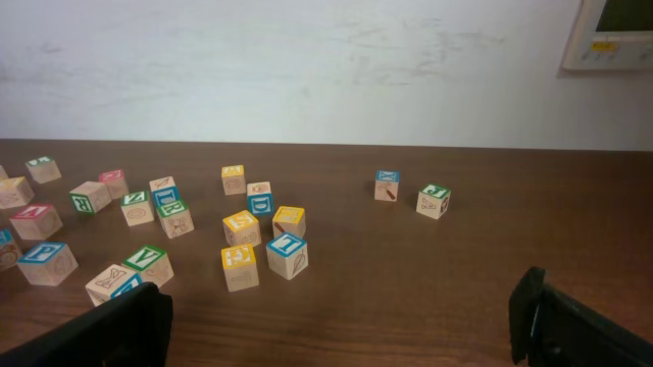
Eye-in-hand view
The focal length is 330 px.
<question>With the gripper opened to 5 centimetres, will the pale square-edged wooden cube seen at (239, 259) fit between the fingers?
A: No
B: Yes</question>
<answer>B</answer>
<question>So how far away from us is the block seen at (48, 263) in this picture?
A: 46.2 centimetres
B: 21.9 centimetres
C: 31.8 centimetres
D: 67.1 centimetres</question>
<answer>C</answer>
<question>Estimate the camera's range to the pale square-edged wooden cube seen at (239, 259).
A: 56.0 centimetres
B: 31.5 centimetres</question>
<answer>B</answer>
